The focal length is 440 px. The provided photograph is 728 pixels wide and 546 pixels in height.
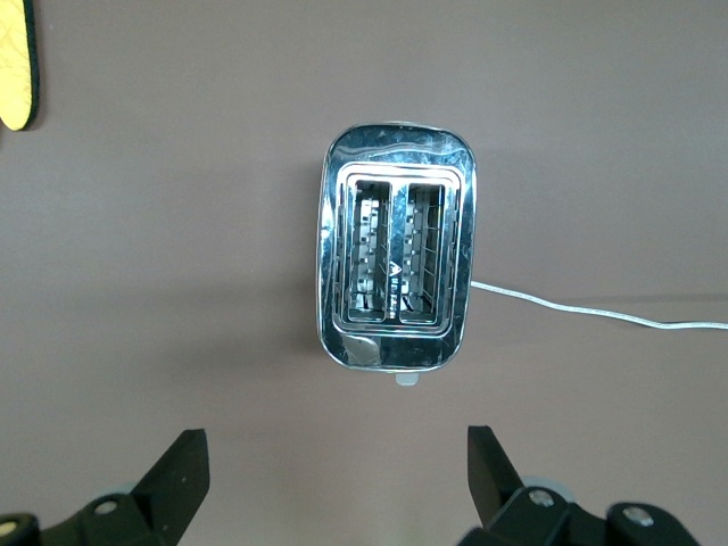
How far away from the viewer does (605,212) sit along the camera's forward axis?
0.607 m

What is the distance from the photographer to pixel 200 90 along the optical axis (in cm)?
57.7

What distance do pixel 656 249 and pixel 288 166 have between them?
1.728ft

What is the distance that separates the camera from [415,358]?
1.481 ft

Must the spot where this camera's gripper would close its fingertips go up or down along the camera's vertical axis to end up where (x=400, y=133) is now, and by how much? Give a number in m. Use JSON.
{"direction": "up", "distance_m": 0.194}

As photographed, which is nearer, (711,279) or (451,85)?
(451,85)

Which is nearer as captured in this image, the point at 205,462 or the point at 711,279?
the point at 205,462

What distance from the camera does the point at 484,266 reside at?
0.614 m

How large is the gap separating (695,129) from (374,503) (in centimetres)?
70.0

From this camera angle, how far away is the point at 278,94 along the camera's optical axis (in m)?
0.580

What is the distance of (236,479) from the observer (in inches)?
25.60

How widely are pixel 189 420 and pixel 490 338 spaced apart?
1.481 feet

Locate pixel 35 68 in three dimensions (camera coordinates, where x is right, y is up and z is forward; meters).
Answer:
(-0.426, 0.265, 0.561)

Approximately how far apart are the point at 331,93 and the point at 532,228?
329mm

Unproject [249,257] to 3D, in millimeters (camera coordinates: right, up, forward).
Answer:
(-162, 24, 607)

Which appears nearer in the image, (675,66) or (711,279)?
(675,66)

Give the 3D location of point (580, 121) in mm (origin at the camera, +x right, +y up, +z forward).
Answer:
(289, 208, 591)

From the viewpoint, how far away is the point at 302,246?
1.990 ft

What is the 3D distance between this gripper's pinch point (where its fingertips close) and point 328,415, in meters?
0.500

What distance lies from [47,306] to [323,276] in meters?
0.444

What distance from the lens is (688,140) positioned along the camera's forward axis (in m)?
0.596

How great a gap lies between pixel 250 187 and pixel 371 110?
0.191 meters

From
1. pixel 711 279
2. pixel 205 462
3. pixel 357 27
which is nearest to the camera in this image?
pixel 205 462

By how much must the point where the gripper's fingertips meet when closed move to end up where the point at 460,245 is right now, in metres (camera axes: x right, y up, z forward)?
(0.103, 0.089, 0.274)

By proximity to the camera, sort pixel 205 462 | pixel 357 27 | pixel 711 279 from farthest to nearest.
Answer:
pixel 711 279 → pixel 357 27 → pixel 205 462

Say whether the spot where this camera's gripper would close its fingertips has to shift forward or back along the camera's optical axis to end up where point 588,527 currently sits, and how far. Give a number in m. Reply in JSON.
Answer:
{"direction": "back", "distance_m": 0.063}

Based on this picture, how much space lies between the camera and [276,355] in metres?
0.626
